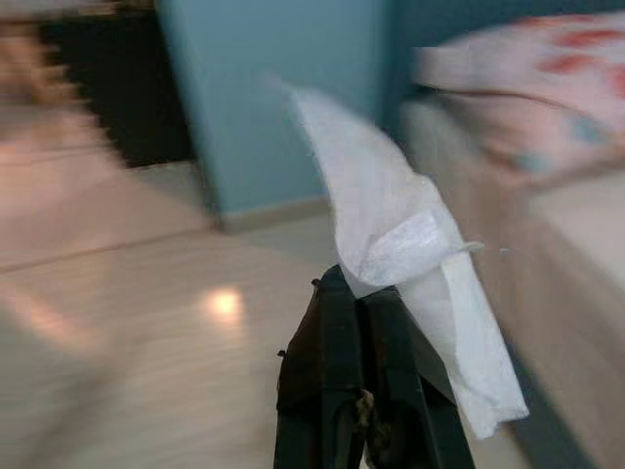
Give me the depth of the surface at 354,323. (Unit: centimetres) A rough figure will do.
7cm.
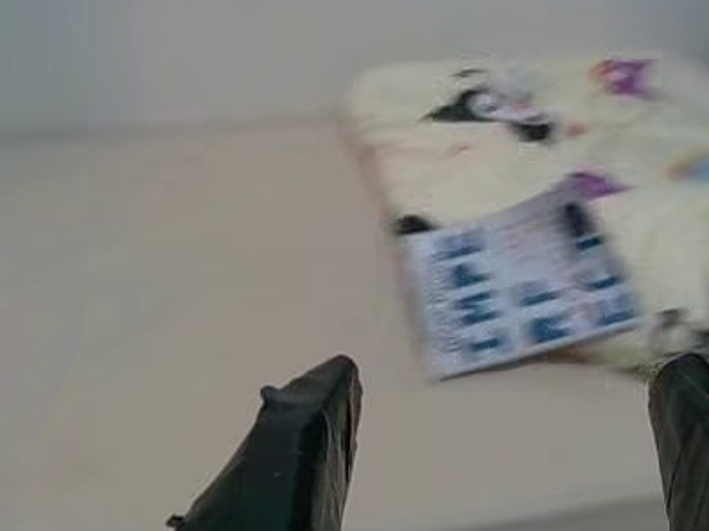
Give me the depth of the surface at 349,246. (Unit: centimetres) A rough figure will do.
88cm.
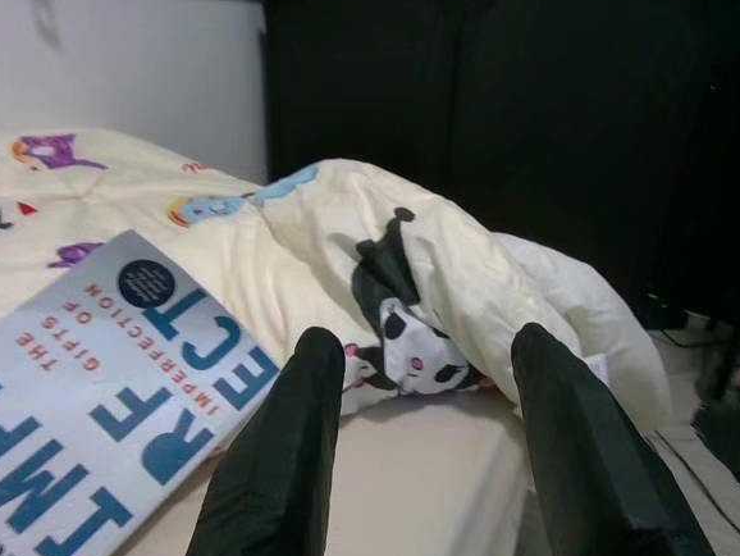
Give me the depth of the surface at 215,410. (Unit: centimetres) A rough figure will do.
33cm.
